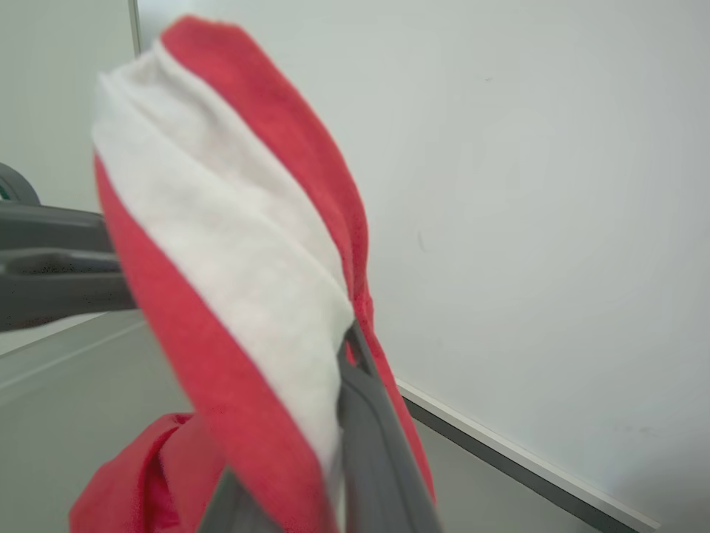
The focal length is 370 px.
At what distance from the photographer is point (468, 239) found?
575 millimetres

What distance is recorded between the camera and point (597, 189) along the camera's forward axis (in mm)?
455

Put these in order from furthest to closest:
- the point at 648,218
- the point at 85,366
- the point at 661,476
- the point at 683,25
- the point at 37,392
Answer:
the point at 85,366, the point at 37,392, the point at 661,476, the point at 648,218, the point at 683,25

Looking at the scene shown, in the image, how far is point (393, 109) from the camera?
58.7 centimetres

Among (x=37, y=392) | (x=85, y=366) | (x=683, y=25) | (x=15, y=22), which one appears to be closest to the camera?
(x=683, y=25)

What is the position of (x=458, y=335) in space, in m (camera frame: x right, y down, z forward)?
(0.179, 0.121, 0.635)

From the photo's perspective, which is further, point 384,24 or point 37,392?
point 37,392

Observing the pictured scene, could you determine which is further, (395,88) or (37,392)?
(37,392)

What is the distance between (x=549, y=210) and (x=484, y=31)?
0.241 metres

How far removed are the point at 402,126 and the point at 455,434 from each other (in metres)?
0.574

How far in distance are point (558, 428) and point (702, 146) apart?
0.426 m

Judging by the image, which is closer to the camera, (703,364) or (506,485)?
(703,364)

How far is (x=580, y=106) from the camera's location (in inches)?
17.38

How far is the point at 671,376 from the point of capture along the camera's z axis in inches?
17.99

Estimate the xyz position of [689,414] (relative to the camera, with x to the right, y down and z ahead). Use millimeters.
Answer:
(427, 187, 453)

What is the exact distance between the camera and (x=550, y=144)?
0.473 m

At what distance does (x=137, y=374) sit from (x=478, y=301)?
811 mm

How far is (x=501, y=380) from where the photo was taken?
0.609 meters

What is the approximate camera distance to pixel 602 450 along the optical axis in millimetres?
536

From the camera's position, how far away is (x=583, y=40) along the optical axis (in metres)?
0.422

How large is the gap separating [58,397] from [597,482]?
1.091m

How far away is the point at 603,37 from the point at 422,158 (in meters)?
0.252

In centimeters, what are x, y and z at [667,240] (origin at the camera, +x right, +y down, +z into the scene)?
(35.6, -3.0, 42.6)
